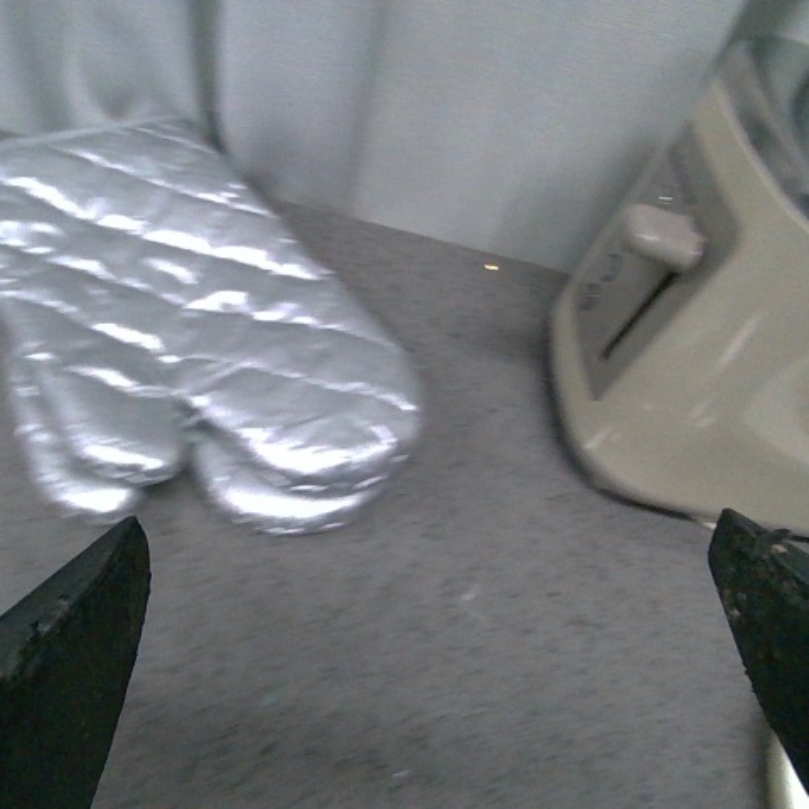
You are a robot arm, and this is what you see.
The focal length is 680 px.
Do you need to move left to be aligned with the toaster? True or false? false
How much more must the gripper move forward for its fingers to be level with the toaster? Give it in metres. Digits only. 0.161
